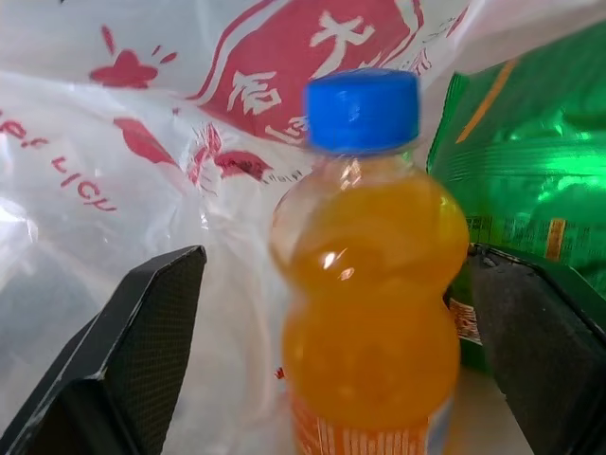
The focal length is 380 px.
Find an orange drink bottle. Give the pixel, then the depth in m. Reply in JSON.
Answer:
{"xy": [365, 275], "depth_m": 0.085}

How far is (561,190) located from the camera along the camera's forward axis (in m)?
0.10

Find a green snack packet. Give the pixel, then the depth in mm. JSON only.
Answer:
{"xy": [530, 161], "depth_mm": 107}

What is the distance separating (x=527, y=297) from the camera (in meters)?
0.07

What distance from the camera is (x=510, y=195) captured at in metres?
0.11

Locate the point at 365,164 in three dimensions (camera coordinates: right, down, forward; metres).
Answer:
(0.015, -0.014, 0.083)

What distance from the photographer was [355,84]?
0.07 meters

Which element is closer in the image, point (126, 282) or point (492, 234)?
point (126, 282)

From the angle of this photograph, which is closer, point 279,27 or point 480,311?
point 480,311

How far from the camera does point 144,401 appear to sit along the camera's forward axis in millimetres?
66

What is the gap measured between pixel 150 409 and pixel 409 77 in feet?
0.27

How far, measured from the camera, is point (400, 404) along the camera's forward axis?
0.09 meters

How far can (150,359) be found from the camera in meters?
0.07

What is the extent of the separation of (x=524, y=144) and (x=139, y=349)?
0.383 ft

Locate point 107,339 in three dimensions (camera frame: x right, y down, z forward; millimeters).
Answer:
(-32, 19, 62)

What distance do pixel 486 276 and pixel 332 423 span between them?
0.179ft

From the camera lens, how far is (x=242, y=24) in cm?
18.3

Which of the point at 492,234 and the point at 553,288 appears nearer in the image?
the point at 553,288
